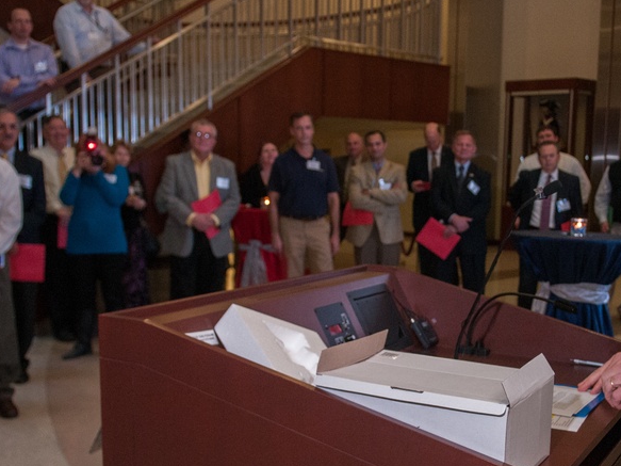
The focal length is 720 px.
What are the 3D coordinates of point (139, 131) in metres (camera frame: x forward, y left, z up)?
(5.87, 1.34, 0.80)

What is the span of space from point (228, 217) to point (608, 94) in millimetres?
4492

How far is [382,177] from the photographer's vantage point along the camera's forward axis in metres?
5.59

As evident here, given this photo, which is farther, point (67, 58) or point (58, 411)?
point (67, 58)

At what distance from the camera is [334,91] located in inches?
274

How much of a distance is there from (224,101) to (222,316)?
15.2 feet

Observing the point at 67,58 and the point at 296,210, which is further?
the point at 67,58

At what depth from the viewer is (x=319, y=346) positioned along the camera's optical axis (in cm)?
156

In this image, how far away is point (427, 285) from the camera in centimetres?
211

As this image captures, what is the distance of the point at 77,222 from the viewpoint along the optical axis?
187 inches

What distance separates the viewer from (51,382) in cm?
432

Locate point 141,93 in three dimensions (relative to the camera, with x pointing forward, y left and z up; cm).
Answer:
(585, 132, 110)

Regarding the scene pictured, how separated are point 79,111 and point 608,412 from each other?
498 centimetres

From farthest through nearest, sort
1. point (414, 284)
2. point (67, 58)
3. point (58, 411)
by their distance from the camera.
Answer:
point (67, 58) → point (58, 411) → point (414, 284)

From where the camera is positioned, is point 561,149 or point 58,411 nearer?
point 58,411

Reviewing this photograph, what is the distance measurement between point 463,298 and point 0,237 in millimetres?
2520

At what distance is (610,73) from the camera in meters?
7.33

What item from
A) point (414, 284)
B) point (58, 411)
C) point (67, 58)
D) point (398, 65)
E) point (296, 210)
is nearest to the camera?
point (414, 284)

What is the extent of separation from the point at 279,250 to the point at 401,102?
10.5 feet

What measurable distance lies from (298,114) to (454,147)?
3.85ft

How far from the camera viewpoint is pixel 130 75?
19.3ft

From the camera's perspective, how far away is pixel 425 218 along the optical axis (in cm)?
614

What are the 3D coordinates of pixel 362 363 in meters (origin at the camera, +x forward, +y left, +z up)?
(1.35, -0.10, -0.24)
